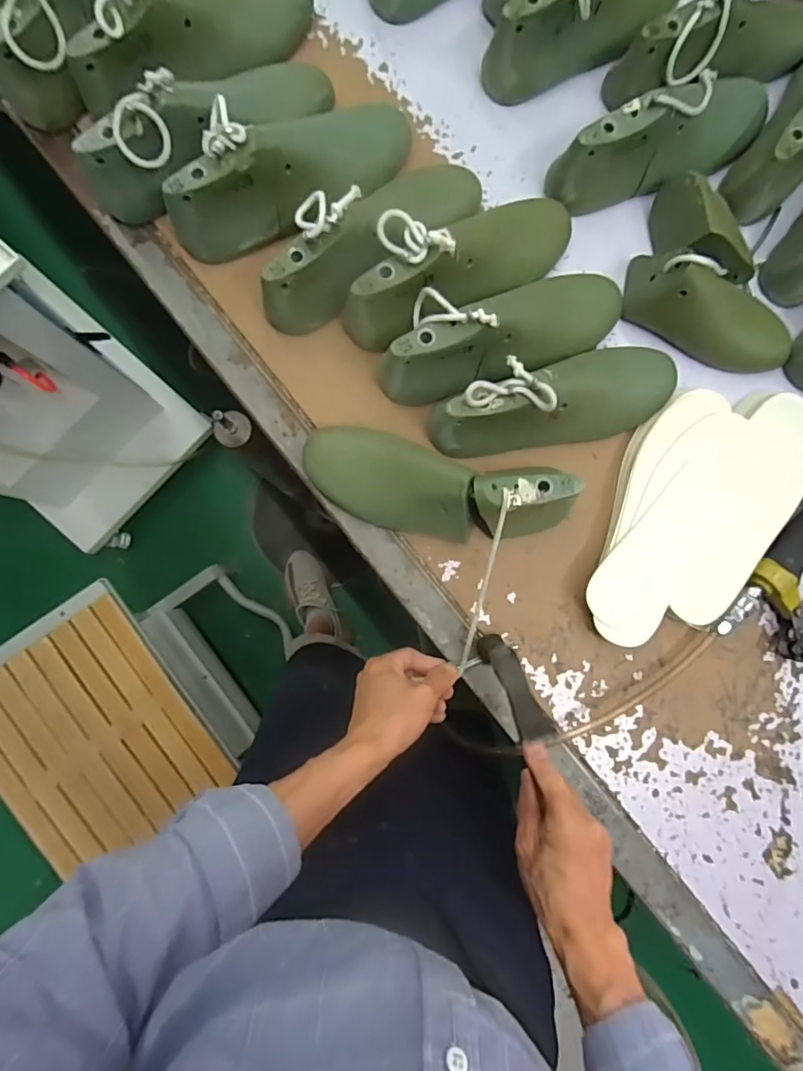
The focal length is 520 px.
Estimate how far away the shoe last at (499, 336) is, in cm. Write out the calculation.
Edges: (378, 369), (619, 290)
Actual span ≈ 24.2 cm
Span in pixels = sqrt((619 - 378)^2 + (369 - 290)^2) = 254 px
Depth = focal length * actual span / span in pixels = 520 * 24.2 / 254 = 49.5 cm
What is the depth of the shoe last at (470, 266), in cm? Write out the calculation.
Edges: (341, 322), (568, 215)
Actual span ≈ 24.1 cm
Span in pixels = sqrt((568 - 341)^2 + (322 - 215)^2) = 251 px
Depth = focal length * actual span / span in pixels = 520 * 24.1 / 251 = 49.9 cm
